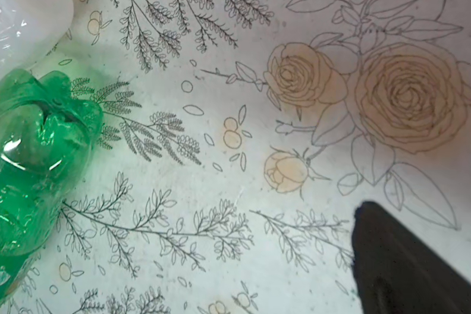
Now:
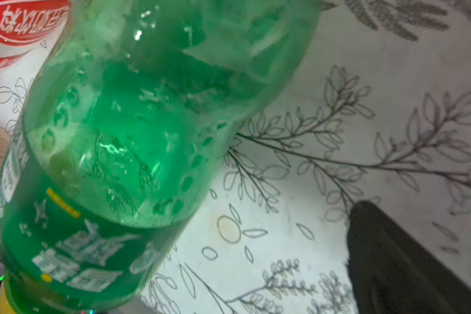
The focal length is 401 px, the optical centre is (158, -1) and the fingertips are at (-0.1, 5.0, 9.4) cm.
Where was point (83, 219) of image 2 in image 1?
out of view
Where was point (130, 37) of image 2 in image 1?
out of view
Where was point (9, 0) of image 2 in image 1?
out of view
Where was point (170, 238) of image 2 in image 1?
[15, 265]
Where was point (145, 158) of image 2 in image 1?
[5, 218]
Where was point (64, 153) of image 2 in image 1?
out of view
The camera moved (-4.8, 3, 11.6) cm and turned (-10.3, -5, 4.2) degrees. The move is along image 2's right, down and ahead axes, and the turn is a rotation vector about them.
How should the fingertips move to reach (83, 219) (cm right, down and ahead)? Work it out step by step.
Match in image 1: out of view, so can't triangulate
Depth ≈ 9.5 cm
Right of the camera ≈ -1.8 cm
Down from the camera ≈ 4.9 cm
From the fingertips = (right, down, depth) - fingertips = (-1.8, 4.9, 9.5) - (-0.1, 5.0, 9.4) = (-1.7, -0.1, 0.1) cm
Between the fingers? yes
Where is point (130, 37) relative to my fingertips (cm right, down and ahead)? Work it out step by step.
Match in image 1: out of view, so can't triangulate
Depth ≈ 8.6 cm
Right of the camera = (x - centre x) · depth / focal length = (130 - 158) · 8.6 / 401 = -0.6 cm
Down from the camera = (y - centre y) · depth / focal length = (37 - (-1)) · 8.6 / 401 = 0.8 cm
From the fingertips = (right, down, depth) - fingertips = (-0.6, 0.8, 8.6) - (-0.1, 5.0, 9.4) = (-0.5, -4.2, -0.8) cm
Between the fingers? no
